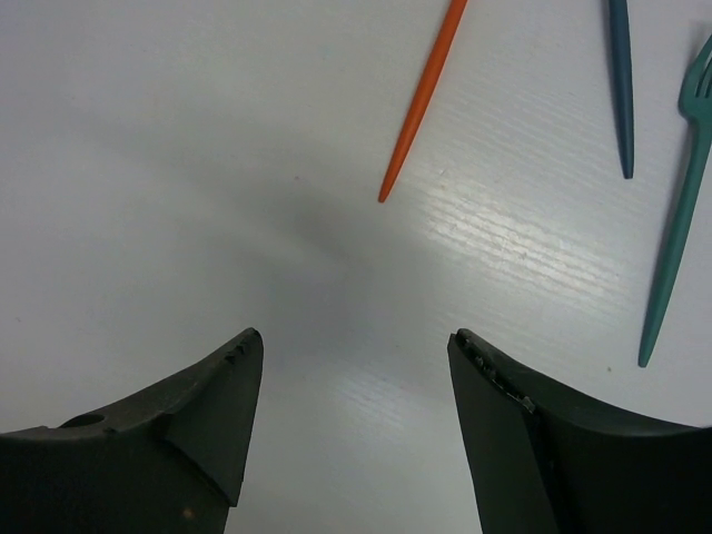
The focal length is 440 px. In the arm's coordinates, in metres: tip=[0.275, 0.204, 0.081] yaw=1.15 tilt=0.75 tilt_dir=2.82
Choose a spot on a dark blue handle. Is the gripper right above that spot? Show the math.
Dark blue handle: at (620, 90)
Where the gripper would land: (366, 294)
Error right in the picture: about 0.129 m
Error up in the picture: about 0.105 m
Picture right, in the arm's axes = (cos(yaw), sin(yaw)) = (cos(1.15), sin(1.15)) = (0.408, 0.913)
Picture up, in the arm's axes = (-sin(yaw), cos(yaw)) = (-0.913, 0.408)
Move = error right * picture right + error up * picture up = 0.129 * (0.408, 0.913) + 0.105 * (-0.913, 0.408) = (-0.043, 0.161) m
Target = tip + move = (0.275, 0.204) + (-0.043, 0.161) = (0.232, 0.365) m
Distance to move = sqrt((-0.043)^2 + 0.161^2) = 0.167 m
Lined up (within 0.02 m)? 0.167 >= 0.02, so no
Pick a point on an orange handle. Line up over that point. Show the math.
Orange handle: at (423, 100)
Where the gripper would land: (366, 294)
Error right in the picture: about 0.031 m
Error up in the picture: about 0.103 m
Picture right, in the arm's axes = (cos(yaw), sin(yaw)) = (cos(1.15), sin(1.15)) = (0.408, 0.913)
Picture up, in the arm's axes = (-sin(yaw), cos(yaw)) = (-0.913, 0.408)
Move = error right * picture right + error up * picture up = 0.031 * (0.408, 0.913) + 0.103 * (-0.913, 0.408) = (-0.081, 0.070) m
Target = tip + move = (0.275, 0.204) + (-0.081, 0.070) = (0.194, 0.274) m
Distance to move = sqrt((-0.081)^2 + 0.070^2) = 0.107 m
Already lined up (within 0.02 m)? 0.107 >= 0.02, so no
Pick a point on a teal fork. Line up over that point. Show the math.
Teal fork: at (678, 223)
Where the gripper would land: (366, 294)
Error right in the picture: about 0.161 m
Error up in the picture: about 0.038 m
Picture right, in the arm's axes = (cos(yaw), sin(yaw)) = (cos(1.15), sin(1.15)) = (0.408, 0.913)
Picture up, in the arm's axes = (-sin(yaw), cos(yaw)) = (-0.913, 0.408)
Move = error right * picture right + error up * picture up = 0.161 * (0.408, 0.913) + 0.038 * (-0.913, 0.408) = (0.031, 0.162) m
Target = tip + move = (0.275, 0.204) + (0.031, 0.162) = (0.306, 0.366) m
Distance to move = sqrt(0.031^2 + 0.162^2) = 0.165 m
Already lined up (within 0.02 m)? 0.165 >= 0.02, so no
